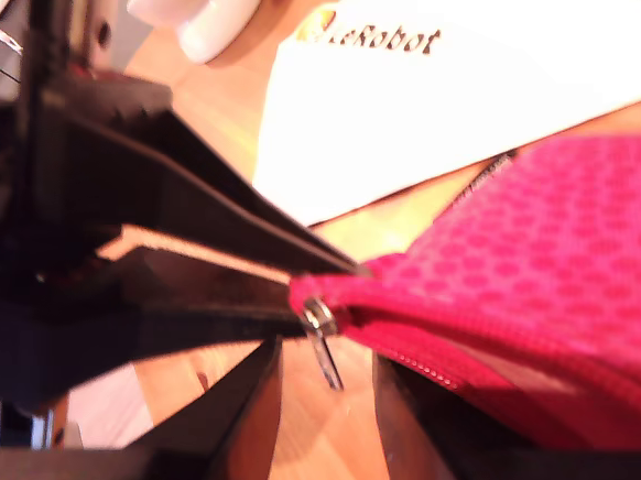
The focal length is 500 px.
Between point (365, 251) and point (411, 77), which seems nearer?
point (365, 251)

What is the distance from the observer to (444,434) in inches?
3.25

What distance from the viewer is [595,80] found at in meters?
0.213

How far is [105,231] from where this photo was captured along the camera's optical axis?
0.436 feet

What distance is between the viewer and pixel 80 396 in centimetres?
38.6

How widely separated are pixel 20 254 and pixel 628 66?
9.00 inches

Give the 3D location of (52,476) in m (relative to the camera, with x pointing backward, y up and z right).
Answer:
(-0.054, -0.025, -0.029)

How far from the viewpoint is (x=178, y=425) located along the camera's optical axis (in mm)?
85

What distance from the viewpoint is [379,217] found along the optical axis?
261 mm

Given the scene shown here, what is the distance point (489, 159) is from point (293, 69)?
0.218m

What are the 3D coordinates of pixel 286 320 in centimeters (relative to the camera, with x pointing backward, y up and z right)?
(-12.9, -2.1, -0.9)

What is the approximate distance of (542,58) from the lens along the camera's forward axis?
0.238 metres

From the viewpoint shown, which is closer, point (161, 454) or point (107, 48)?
point (161, 454)

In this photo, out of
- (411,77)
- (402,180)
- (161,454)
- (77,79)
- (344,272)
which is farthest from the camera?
(411,77)

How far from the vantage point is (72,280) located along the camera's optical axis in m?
0.129

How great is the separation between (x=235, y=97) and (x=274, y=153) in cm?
12.1

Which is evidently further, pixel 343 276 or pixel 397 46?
pixel 397 46

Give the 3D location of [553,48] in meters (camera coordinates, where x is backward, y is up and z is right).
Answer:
(-0.237, 0.090, 0.109)

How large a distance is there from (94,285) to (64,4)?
67mm

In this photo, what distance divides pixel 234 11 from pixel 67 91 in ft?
1.457

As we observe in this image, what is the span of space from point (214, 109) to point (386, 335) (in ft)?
1.336

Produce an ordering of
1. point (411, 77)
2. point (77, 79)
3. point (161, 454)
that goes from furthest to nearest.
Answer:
point (411, 77) → point (77, 79) → point (161, 454)

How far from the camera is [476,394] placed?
3.63 inches
